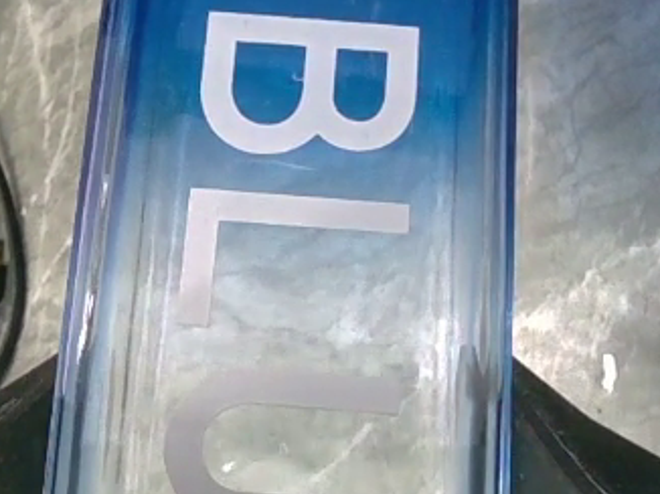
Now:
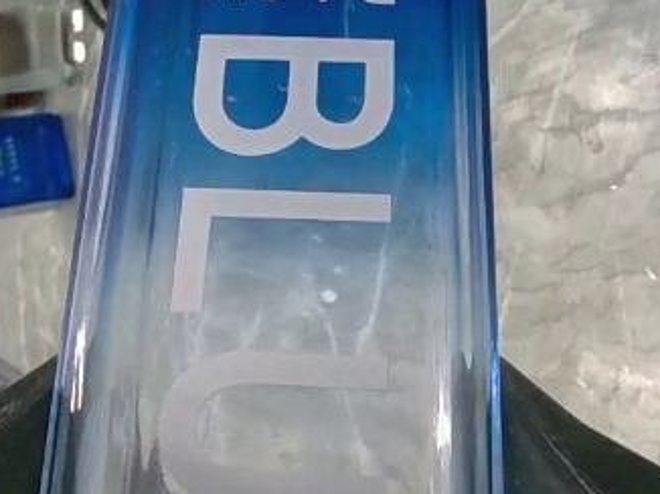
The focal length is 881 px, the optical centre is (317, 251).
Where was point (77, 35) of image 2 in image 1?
out of view
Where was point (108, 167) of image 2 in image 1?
moved
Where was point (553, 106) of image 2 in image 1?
out of view
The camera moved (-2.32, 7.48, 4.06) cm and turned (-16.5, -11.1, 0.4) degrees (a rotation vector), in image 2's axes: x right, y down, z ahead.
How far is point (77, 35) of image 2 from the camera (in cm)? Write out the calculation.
In image 1: out of view, so can't triangulate
Depth ≈ 53.5 cm
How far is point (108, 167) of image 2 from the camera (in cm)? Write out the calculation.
In image 1: it moved, so can't triangulate
Depth ≈ 12.4 cm
